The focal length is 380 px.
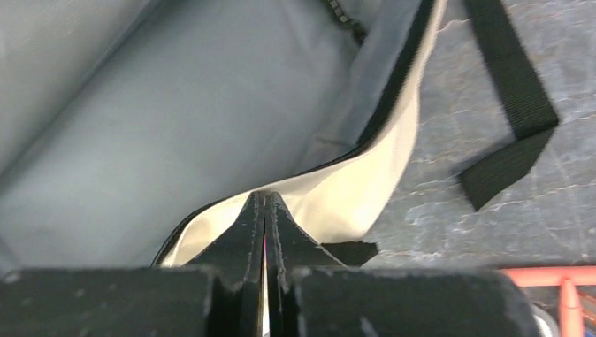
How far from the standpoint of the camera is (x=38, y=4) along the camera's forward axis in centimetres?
16.9

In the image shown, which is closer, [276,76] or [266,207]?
[266,207]

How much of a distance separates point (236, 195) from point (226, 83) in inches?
2.70

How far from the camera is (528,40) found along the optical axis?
24.6cm

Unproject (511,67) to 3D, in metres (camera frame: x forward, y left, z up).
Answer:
(0.246, -0.133, 0.063)

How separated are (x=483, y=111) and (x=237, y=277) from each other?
0.224 metres

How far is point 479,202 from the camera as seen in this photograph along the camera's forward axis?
25.1cm

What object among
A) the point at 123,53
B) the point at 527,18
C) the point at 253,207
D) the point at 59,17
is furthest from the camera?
the point at 527,18

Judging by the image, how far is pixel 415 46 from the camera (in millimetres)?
152

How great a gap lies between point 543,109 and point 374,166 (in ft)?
0.422

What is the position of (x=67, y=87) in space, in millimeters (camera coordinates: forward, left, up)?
(190, 121, 43)

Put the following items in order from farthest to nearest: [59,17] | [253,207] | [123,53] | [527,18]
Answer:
[527,18], [123,53], [59,17], [253,207]

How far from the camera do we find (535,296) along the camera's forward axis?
0.258 meters

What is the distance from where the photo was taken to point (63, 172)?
0.745ft

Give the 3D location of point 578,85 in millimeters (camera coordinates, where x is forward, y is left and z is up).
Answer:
(251, -176, 53)

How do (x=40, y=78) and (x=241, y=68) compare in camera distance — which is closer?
(x=40, y=78)

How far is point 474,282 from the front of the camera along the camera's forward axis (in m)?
0.035

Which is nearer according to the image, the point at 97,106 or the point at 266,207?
the point at 266,207

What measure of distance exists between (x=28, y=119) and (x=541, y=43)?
0.987 feet

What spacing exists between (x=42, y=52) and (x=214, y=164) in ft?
0.355

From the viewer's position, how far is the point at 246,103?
0.234 meters

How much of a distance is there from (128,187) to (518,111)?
0.250 metres

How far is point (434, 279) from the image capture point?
35 mm
